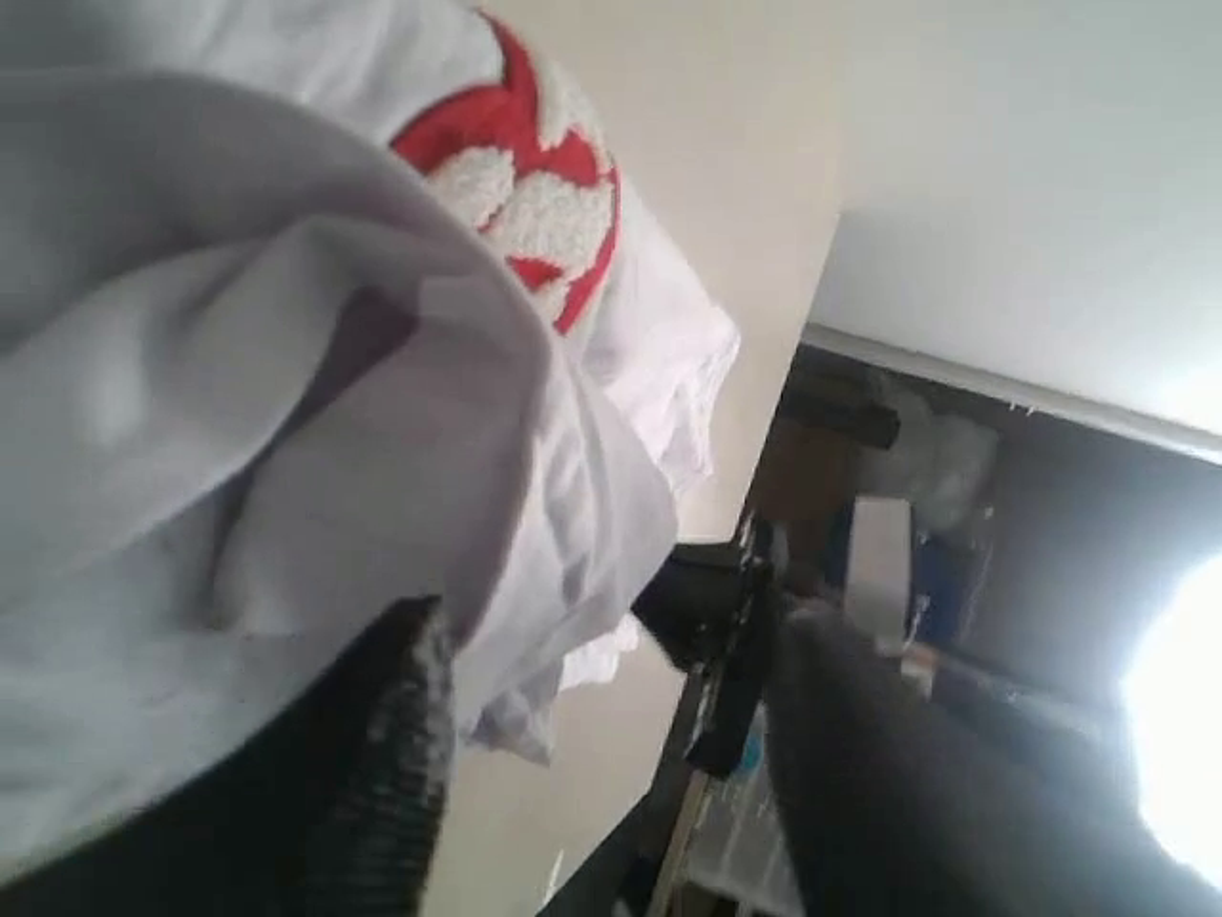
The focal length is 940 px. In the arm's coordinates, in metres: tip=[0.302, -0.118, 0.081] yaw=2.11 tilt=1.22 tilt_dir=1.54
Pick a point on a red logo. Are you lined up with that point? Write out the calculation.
Red logo: pixel (516, 182)
Going straight down, the gripper lands at: (24, 421)
Error right in the picture ≈ 0.078 m
Error up in the picture ≈ 0.005 m
Picture right, in the arm's axes = (cos(yaw), sin(yaw)) = (cos(2.11), sin(2.11)) = (-0.513, 0.858)
Picture up, in the arm's axes = (-sin(yaw), cos(yaw)) = (-0.858, -0.513)
Move = error right × picture right + error up × picture up = 0.078 × (-0.513, 0.858) + 0.005 × (-0.858, -0.513) = (-0.044, 0.064) m
Target = tip + move = (0.302, -0.118) + (-0.044, 0.064) = (0.258, -0.054) m
Distance to move = √((-0.044)² + 0.064²) = 0.078 m
Lined up (within 0.02 m)? 0.078 ≥ 0.02, so no
